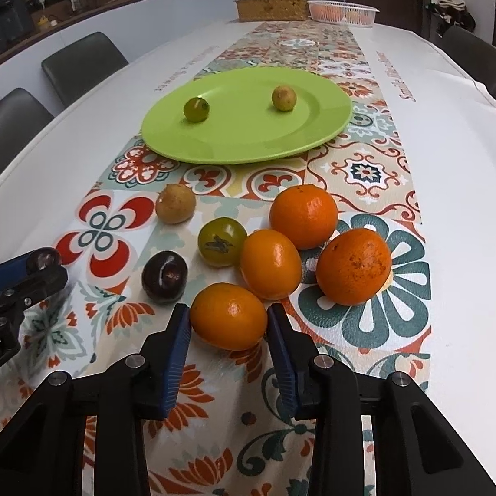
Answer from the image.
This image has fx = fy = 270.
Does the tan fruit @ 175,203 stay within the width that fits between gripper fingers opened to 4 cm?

Yes

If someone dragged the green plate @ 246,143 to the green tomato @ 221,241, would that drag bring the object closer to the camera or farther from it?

closer

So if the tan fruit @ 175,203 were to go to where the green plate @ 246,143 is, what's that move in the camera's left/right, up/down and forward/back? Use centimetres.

5.1 right, then 6.1 up, then 5.2 forward

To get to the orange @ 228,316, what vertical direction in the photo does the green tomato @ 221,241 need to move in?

down

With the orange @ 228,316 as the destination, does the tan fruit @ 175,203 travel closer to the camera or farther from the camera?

closer

